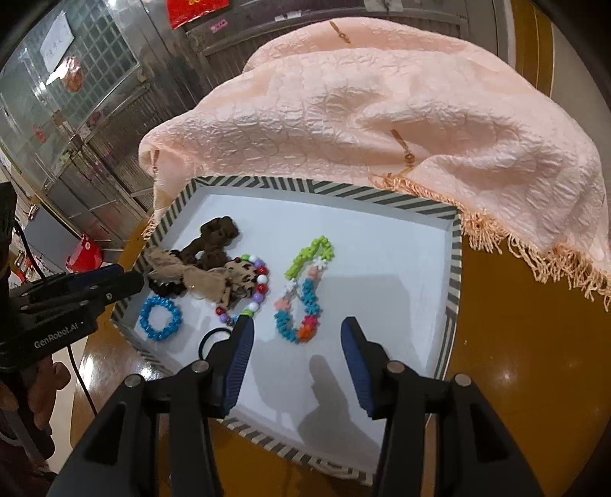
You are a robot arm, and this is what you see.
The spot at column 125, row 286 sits 15 cm from the camera.
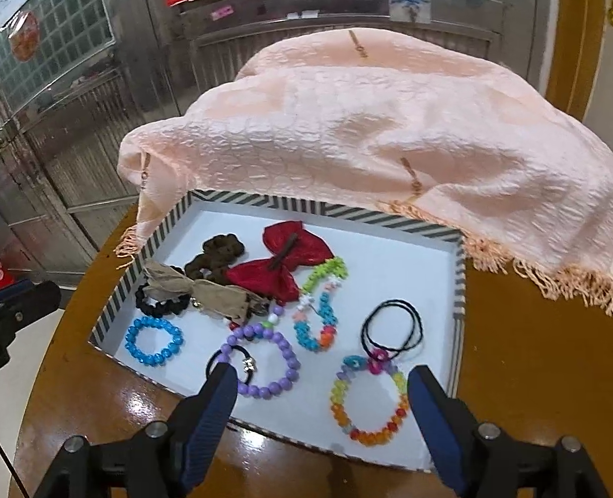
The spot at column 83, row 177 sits 86 cm from the camera.
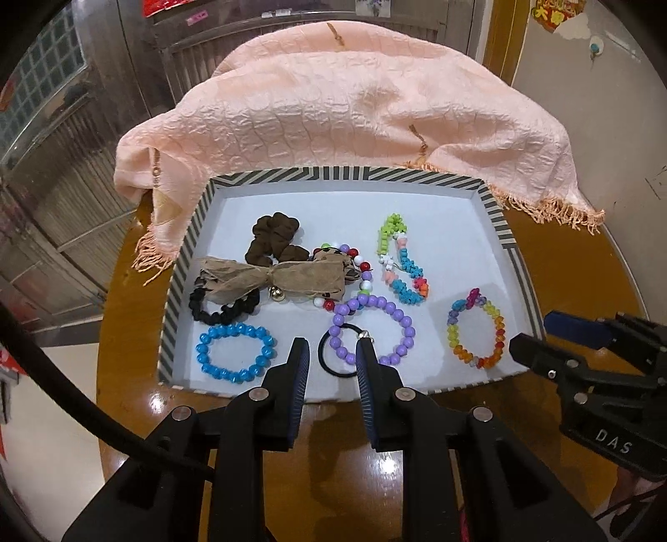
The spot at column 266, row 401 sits 7 cm from the camera.
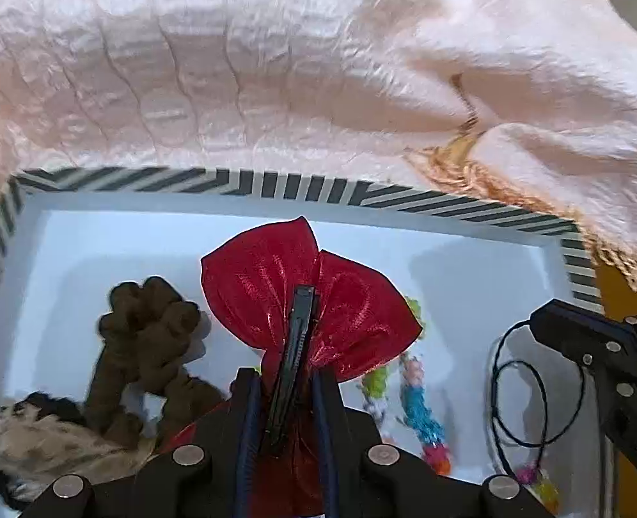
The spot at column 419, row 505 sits 6 cm from the camera.
